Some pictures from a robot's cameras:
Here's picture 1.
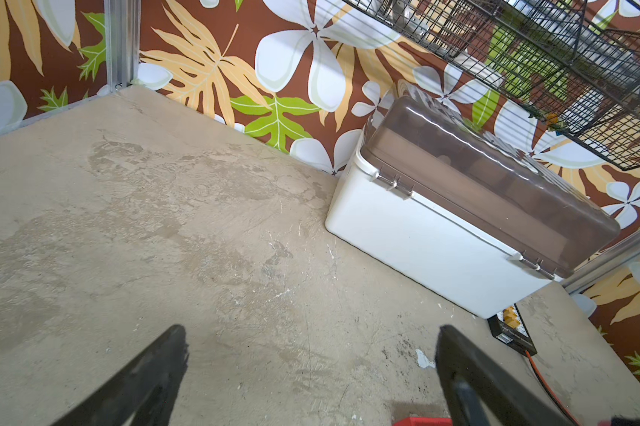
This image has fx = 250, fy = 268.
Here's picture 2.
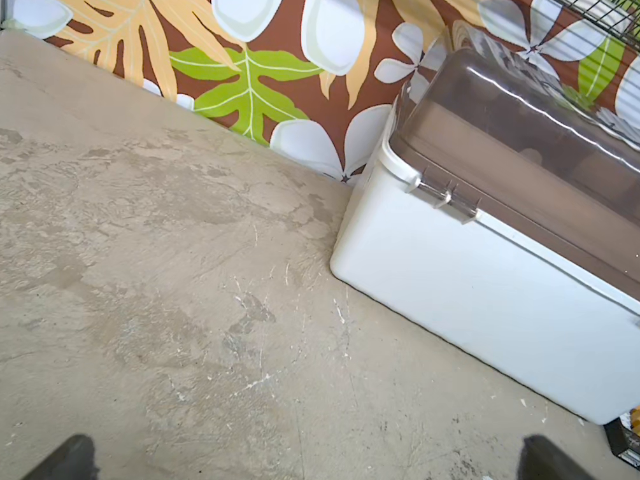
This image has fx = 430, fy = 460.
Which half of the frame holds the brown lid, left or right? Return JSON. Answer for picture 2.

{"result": "right"}

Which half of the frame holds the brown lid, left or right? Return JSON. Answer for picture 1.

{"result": "right"}

